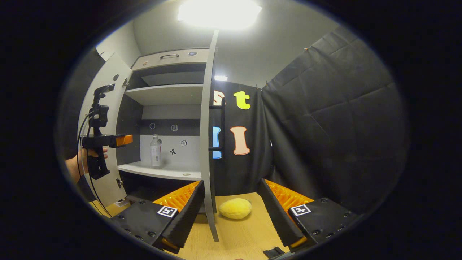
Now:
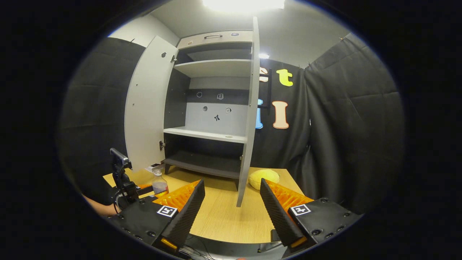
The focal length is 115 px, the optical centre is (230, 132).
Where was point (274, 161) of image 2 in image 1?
[242, 187]
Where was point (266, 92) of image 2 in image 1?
[222, 118]
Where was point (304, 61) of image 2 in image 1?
[261, 81]
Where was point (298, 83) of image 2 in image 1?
[256, 104]
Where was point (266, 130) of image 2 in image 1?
[228, 158]
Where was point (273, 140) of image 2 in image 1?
[236, 166]
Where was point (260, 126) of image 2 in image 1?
[220, 156]
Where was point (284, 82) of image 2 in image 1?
[241, 106]
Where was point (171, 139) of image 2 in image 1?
[127, 177]
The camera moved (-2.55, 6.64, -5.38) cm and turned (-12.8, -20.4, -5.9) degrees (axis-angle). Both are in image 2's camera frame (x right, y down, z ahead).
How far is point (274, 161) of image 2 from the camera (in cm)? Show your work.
Match in image 1: (242, 187)
Lens distortion: too large to triangulate
Depth by eye ≈ 104.2 cm
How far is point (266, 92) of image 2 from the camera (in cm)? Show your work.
Match in image 1: (222, 118)
Lens distortion: too large to triangulate
Depth by eye ≈ 101.1 cm
